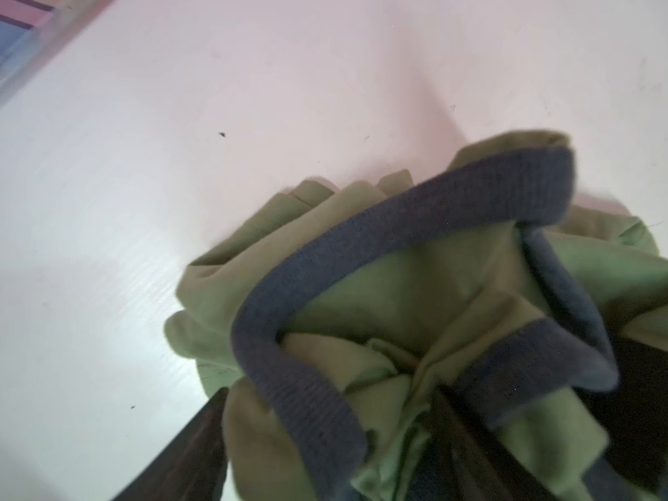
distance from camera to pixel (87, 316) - 14.7 centimetres
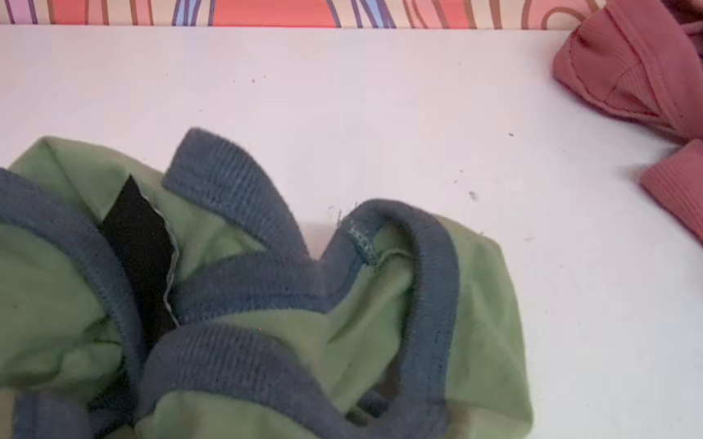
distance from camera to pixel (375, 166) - 29.6 centimetres
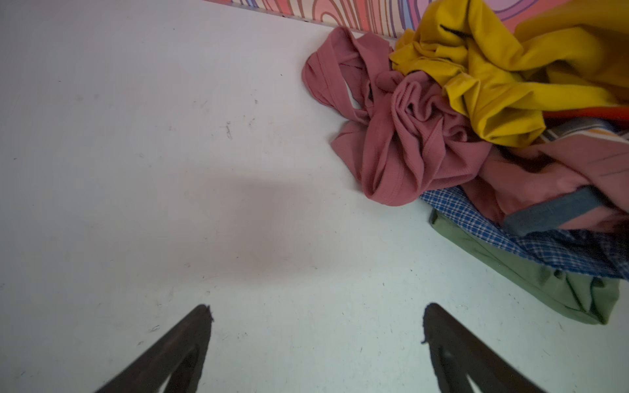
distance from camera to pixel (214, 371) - 17.2 centimetres
